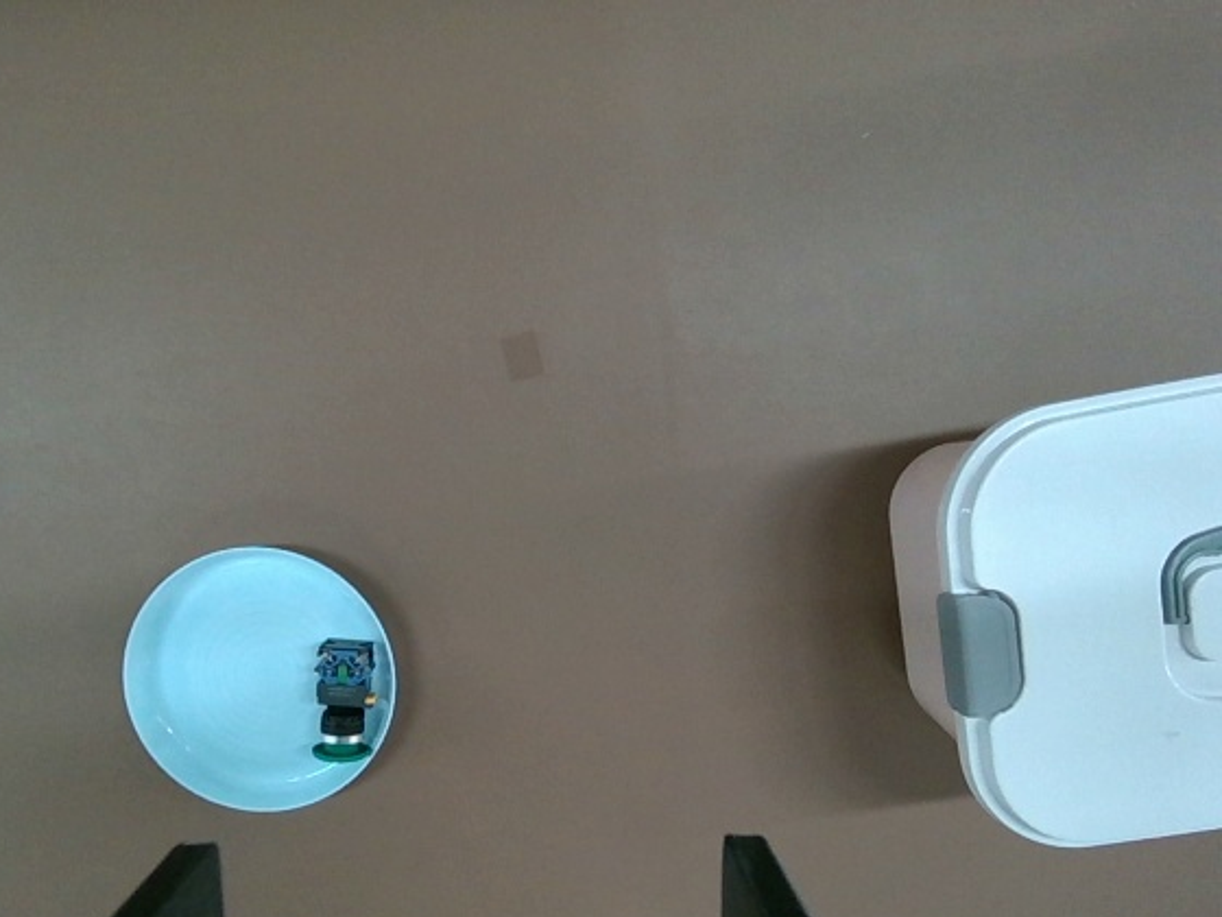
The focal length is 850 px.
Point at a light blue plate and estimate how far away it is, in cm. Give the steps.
Pixel: (210, 675)
Edge pixels: (123, 679), (396, 679)
Apparent size = 396 - 123 = 273 px
True size: about 18.4 cm
Distance from the camera = focal length * true size / apparent size = 850 * 18.4 / 273 = 57.3 cm
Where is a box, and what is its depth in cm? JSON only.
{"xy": [1089, 636], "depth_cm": 42.2}
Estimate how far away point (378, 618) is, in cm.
58.2
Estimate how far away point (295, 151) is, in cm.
54.4
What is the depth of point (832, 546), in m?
0.57
